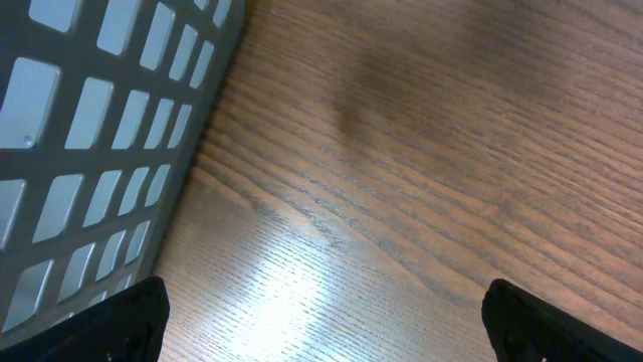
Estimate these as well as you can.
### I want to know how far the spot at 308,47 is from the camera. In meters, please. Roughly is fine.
Depth: 0.22 meters.

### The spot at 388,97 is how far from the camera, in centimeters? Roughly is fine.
I'd estimate 22 centimeters.

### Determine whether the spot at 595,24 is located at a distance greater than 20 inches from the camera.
No.

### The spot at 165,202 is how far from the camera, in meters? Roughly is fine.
Somewhere near 0.21 meters.

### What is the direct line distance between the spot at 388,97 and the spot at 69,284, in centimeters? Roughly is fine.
It comes to 20 centimeters.

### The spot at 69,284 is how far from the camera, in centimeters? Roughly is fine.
Roughly 14 centimeters.

